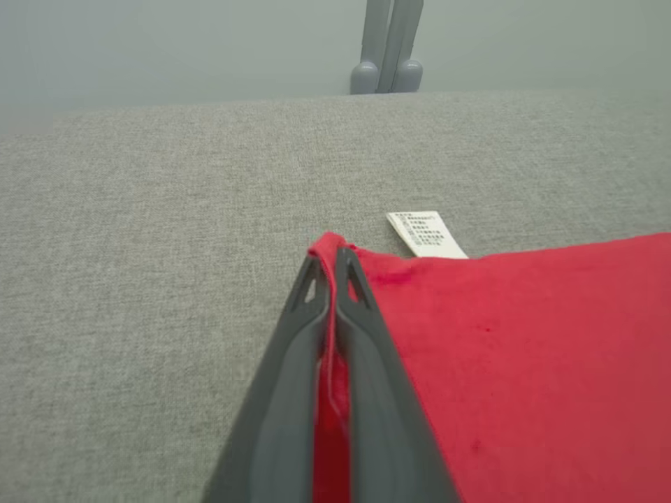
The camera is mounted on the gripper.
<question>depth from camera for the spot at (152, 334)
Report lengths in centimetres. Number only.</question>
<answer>11.9</answer>
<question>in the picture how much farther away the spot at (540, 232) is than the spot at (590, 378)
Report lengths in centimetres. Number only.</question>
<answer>3.6</answer>
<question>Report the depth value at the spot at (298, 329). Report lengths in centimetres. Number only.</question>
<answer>7.5</answer>
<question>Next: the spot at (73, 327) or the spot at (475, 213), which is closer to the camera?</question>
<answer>spot at (73, 327)</answer>
